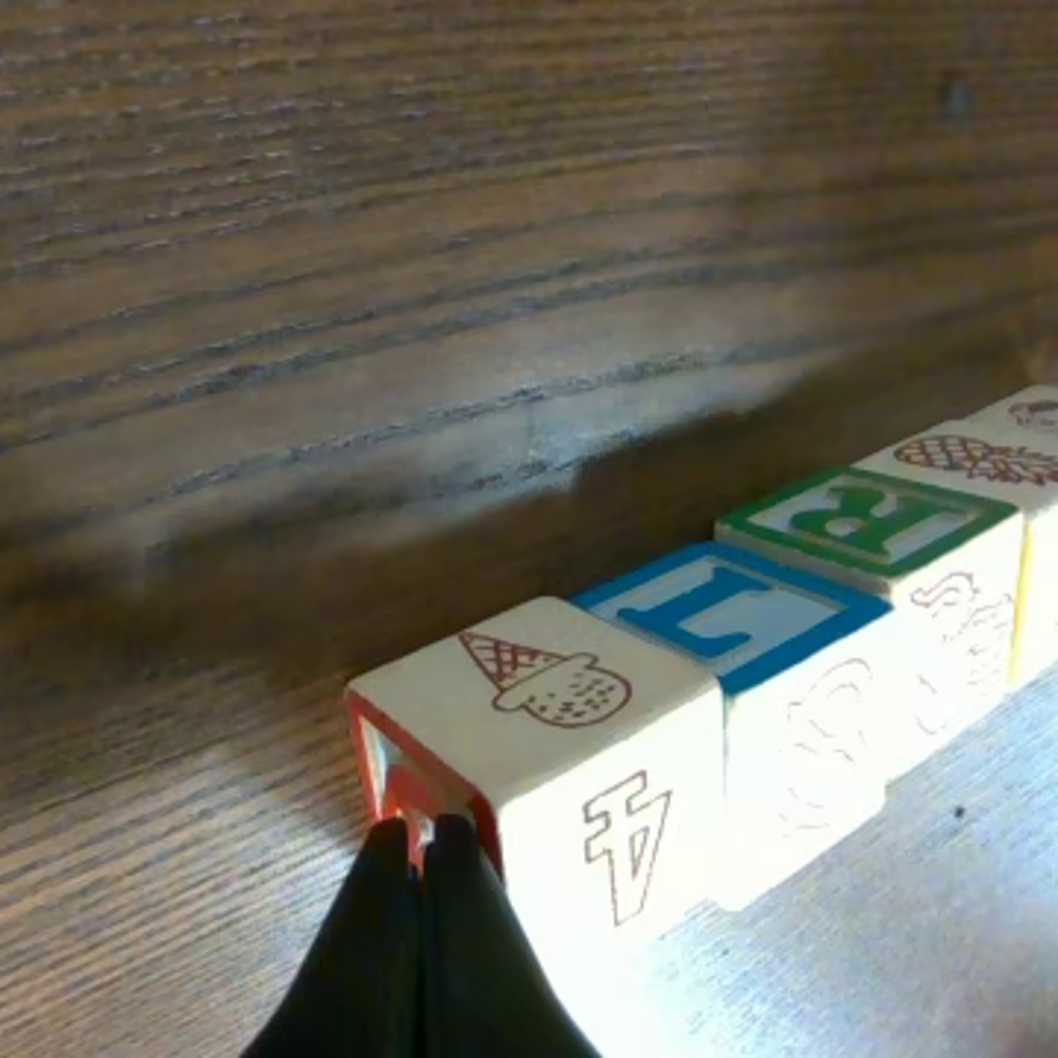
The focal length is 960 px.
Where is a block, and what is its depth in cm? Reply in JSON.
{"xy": [912, 542], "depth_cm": 12.4}
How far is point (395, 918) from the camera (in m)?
0.074
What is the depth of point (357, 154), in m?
0.096
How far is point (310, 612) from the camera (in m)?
0.107
